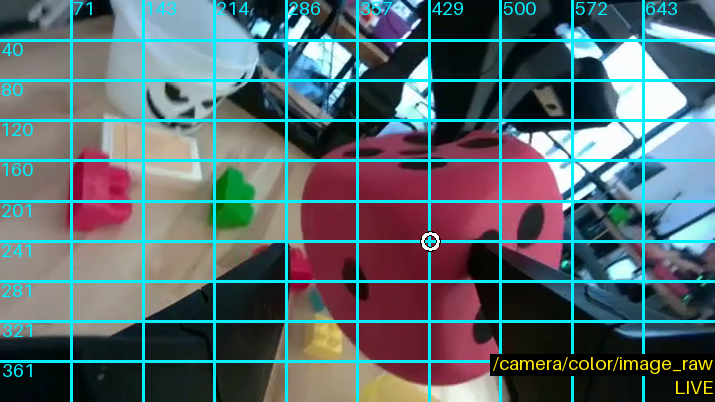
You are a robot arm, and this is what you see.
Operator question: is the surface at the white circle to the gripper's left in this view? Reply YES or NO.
NO
